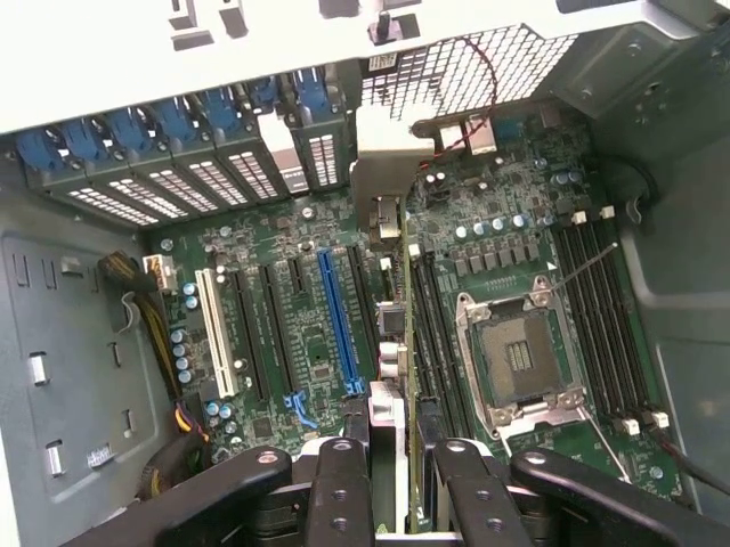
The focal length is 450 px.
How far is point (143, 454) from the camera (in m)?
0.252
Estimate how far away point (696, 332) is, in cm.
26.7
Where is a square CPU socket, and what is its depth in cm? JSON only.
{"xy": [516, 344], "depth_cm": 30.7}
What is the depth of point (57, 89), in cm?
16.4
